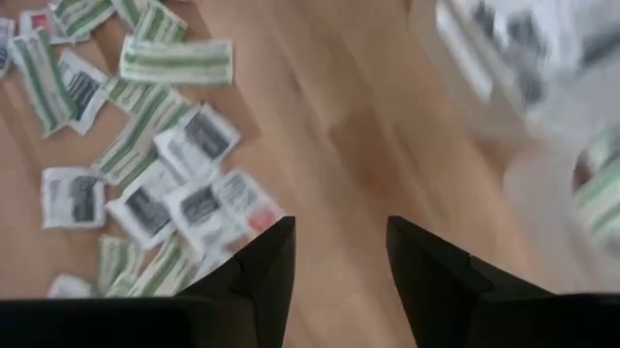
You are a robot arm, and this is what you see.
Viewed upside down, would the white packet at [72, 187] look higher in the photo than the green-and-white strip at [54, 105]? Yes
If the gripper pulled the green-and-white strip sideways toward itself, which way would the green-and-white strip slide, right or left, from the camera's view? Right
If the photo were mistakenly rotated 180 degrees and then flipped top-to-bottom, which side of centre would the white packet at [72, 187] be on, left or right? Right
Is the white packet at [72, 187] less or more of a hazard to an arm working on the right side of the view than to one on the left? Less
